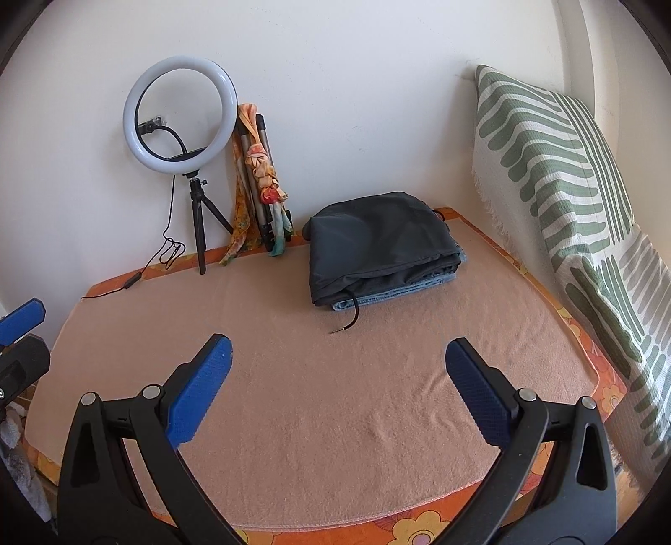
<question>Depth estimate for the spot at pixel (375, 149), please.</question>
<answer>568 millimeters</answer>
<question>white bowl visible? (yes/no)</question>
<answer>No</answer>
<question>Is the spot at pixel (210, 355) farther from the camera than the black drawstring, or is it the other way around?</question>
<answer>The black drawstring</answer>
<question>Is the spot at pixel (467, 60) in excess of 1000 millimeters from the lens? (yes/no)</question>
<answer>No</answer>
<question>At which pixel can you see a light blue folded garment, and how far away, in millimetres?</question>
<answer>(403, 289), 411 millimeters</answer>
